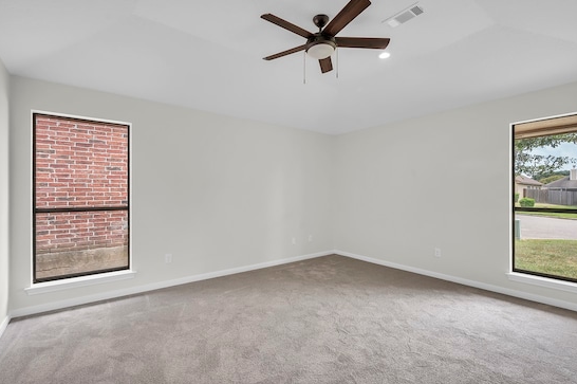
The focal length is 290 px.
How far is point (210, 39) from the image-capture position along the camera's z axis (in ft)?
9.04

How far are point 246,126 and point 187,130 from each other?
1021 millimetres

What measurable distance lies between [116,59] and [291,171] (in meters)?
3.20

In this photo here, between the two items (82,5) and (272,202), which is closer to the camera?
(82,5)

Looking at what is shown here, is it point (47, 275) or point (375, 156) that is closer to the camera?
point (47, 275)

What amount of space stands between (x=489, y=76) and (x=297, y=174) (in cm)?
317

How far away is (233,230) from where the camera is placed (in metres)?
4.59

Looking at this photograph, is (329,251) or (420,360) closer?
(420,360)

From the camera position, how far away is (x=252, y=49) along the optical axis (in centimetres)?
295

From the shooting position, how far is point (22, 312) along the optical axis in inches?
117

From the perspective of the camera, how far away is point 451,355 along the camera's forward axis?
2.33 m

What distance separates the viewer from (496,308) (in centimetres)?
328

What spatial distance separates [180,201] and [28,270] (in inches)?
68.4

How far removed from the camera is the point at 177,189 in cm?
398

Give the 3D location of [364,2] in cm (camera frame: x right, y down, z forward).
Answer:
(46, -114, 176)

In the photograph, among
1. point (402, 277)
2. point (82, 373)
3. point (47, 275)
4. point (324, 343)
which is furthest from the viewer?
point (402, 277)

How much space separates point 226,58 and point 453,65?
96.8 inches

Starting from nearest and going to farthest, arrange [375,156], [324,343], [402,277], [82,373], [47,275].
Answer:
[82,373]
[324,343]
[47,275]
[402,277]
[375,156]

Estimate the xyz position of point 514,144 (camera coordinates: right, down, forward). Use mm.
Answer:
(2905, -612, 3771)

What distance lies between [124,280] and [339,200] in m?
3.98

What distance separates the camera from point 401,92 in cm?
391

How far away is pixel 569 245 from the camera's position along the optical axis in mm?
3576

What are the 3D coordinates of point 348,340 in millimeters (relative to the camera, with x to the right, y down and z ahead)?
(526, 1306, 2565)
